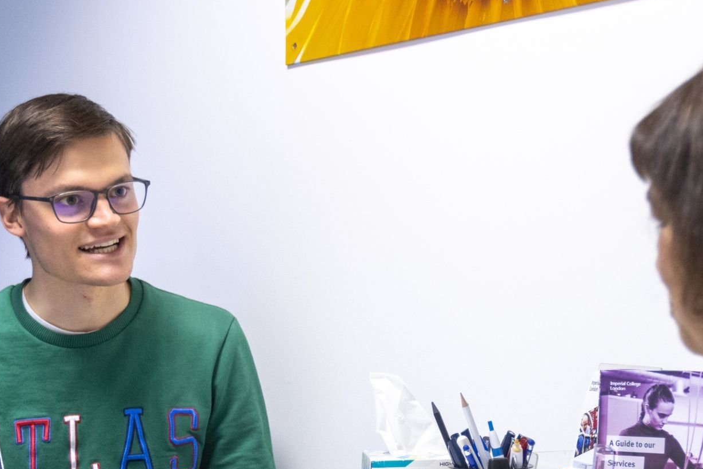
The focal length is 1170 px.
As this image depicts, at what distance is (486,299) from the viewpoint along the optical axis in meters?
1.74

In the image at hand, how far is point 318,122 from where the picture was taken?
6.63 feet

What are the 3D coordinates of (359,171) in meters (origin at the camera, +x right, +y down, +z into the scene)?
(0.01, -0.10, 1.95)

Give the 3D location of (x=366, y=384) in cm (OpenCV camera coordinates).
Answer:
(3, 25, 191)

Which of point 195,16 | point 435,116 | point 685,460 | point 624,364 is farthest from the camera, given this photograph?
point 195,16

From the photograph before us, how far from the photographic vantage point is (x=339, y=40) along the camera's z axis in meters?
1.97

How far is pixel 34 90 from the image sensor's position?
2719mm

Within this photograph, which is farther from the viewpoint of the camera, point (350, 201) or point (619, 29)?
point (350, 201)

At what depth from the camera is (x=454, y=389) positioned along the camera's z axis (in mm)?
1774

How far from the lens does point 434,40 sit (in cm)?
185

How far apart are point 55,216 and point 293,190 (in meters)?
0.41

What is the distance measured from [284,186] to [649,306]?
2.55ft

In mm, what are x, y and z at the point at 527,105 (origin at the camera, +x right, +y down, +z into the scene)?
(256, -185, 1711)

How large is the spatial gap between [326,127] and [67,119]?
0.42 meters

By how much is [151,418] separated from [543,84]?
816 mm

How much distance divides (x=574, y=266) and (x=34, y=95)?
1563 mm

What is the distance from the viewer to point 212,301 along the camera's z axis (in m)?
2.26

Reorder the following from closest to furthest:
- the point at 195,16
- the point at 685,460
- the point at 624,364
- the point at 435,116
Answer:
the point at 685,460 → the point at 624,364 → the point at 435,116 → the point at 195,16

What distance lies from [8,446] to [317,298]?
21.9 inches

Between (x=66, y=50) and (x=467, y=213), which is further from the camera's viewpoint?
(x=66, y=50)

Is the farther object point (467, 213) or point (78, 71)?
point (78, 71)

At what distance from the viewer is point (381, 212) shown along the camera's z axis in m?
1.92

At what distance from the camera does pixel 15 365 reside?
1.89 m
